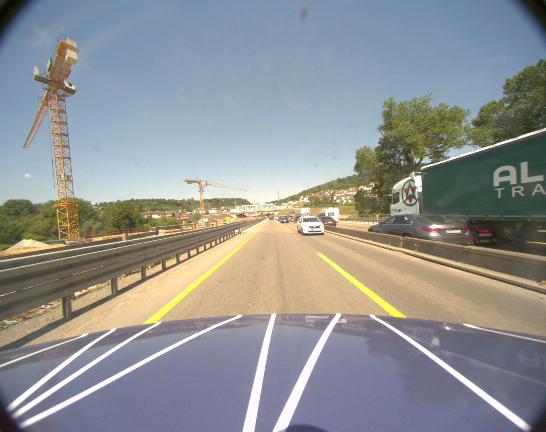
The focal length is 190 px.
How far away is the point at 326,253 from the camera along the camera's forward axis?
8449 mm

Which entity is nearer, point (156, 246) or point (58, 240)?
point (156, 246)

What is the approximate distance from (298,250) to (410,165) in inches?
1628

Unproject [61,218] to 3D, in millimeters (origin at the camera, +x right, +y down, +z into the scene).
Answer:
(-44909, 148, 40574)

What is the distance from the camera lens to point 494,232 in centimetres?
764

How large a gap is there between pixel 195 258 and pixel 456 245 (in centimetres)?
964

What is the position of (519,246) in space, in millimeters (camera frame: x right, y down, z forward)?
(10249, 1167, 8020)

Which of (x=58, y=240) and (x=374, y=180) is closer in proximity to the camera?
(x=58, y=240)

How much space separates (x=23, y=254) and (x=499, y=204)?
3769 centimetres

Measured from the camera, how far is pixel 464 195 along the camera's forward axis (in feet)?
27.2

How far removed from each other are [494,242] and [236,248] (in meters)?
11.3

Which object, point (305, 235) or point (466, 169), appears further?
point (305, 235)

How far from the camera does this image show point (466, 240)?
6.08 metres

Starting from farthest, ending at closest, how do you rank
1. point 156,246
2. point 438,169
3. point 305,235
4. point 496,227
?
1. point 305,235
2. point 438,169
3. point 496,227
4. point 156,246

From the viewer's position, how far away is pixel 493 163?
7139 mm

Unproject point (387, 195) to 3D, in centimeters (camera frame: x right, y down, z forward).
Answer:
(2347, -477, 3952)

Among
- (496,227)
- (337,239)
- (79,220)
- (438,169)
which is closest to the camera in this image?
(496,227)

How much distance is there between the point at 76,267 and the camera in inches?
133

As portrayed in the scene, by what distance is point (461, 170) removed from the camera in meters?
8.38

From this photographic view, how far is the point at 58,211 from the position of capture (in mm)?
40573

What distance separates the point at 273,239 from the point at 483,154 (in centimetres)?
1155

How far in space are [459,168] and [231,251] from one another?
36.6 ft

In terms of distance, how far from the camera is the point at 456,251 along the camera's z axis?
4895mm
